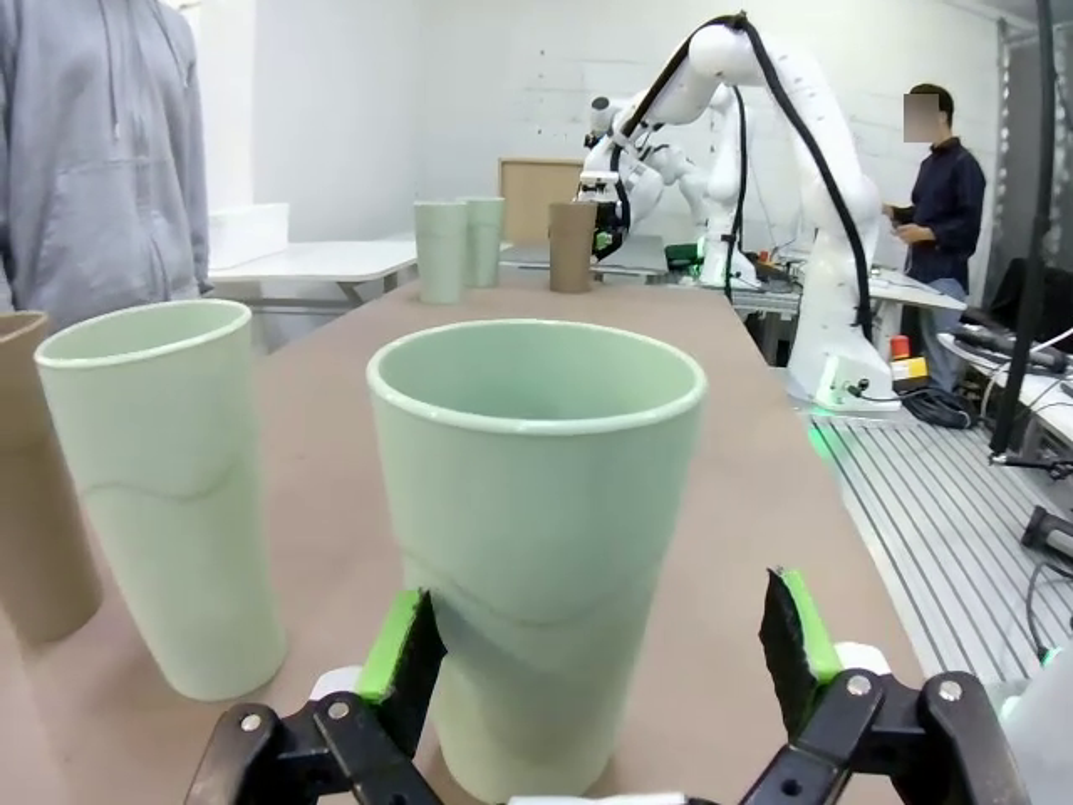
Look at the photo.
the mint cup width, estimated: 0.07 m
